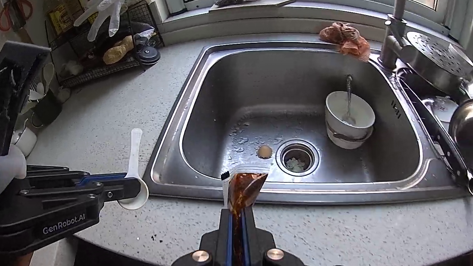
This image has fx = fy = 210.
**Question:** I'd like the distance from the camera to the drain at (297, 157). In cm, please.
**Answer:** 49.6 cm.

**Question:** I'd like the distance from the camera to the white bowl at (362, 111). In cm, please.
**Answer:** 41.7 cm.

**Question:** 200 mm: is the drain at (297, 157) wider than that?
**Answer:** No.

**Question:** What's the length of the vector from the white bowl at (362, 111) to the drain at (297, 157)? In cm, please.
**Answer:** 19.9 cm.

